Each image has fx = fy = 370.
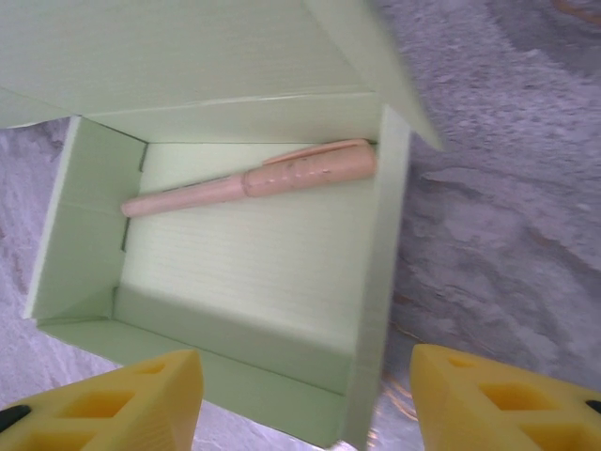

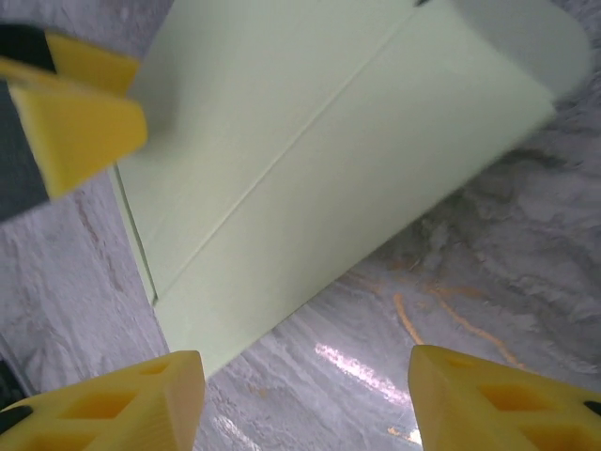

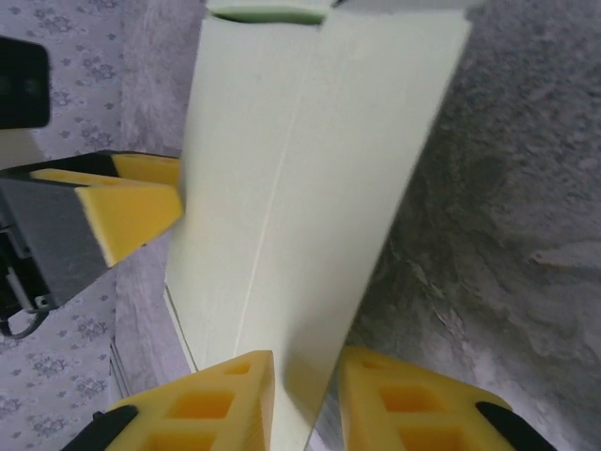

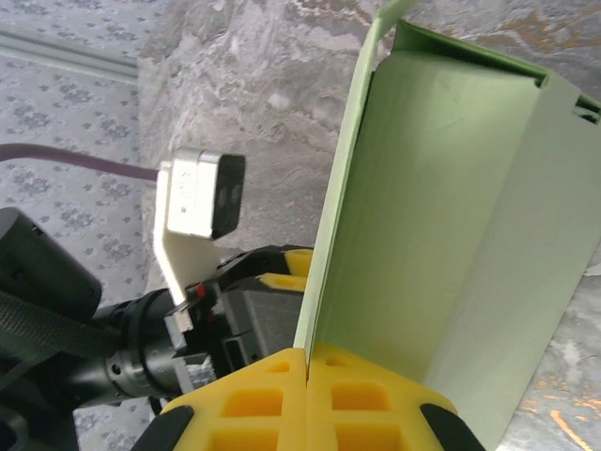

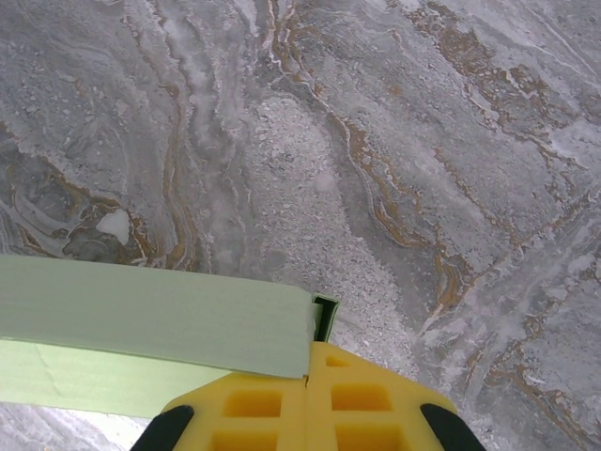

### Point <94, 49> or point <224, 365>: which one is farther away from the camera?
Farther: point <94, 49>

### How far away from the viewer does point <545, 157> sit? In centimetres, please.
Depth: 22.1 centimeters.

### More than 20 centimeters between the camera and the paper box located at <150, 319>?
nope

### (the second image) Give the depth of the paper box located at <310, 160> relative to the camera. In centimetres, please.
10.7 centimeters.

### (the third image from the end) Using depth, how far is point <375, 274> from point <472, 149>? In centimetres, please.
My estimate is 5.4 centimeters.

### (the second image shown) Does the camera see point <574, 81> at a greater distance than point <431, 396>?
yep

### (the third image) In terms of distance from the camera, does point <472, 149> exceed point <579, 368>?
yep

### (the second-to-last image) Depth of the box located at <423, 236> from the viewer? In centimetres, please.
Estimated at 9.1 centimeters.

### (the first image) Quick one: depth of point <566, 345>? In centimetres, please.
It's 11.4 centimeters away.

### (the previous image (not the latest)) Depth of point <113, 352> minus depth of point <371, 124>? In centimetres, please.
It's 10.7 centimeters deeper.

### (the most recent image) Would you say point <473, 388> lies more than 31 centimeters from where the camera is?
nope

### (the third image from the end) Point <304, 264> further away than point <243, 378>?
yep

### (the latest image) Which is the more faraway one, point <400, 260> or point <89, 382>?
Point <400, 260> is more distant.

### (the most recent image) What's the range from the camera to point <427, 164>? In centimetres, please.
Its depth is about 22.2 centimeters.

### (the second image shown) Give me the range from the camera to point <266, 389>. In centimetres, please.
It's 17.5 centimeters away.

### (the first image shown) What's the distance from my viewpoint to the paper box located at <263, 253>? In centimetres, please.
16.4 centimeters from the camera.

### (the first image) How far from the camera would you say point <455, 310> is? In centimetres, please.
Maybe 12.9 centimeters.

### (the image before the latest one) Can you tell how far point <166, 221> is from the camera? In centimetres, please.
About 17.0 centimeters from the camera.

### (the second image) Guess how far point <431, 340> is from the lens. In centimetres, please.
About 12.7 centimeters from the camera.

